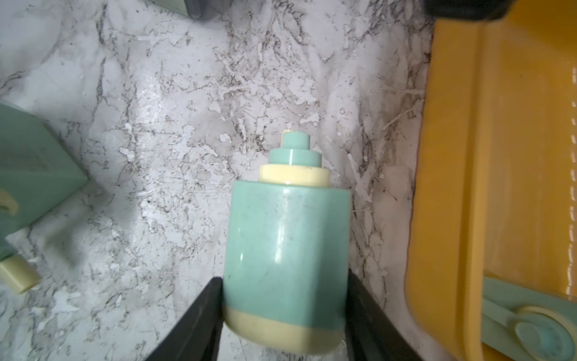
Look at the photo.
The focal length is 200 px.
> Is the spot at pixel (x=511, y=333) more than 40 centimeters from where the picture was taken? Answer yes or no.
no
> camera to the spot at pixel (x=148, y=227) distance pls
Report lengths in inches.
6.1 inches.
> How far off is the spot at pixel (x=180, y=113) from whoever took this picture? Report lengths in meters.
About 0.166 meters from the camera.
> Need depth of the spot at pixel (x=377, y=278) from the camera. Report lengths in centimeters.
Around 19.2 centimeters.
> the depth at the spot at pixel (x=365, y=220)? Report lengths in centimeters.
Close to 19.5 centimeters.
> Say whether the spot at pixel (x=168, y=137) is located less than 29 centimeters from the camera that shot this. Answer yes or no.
yes
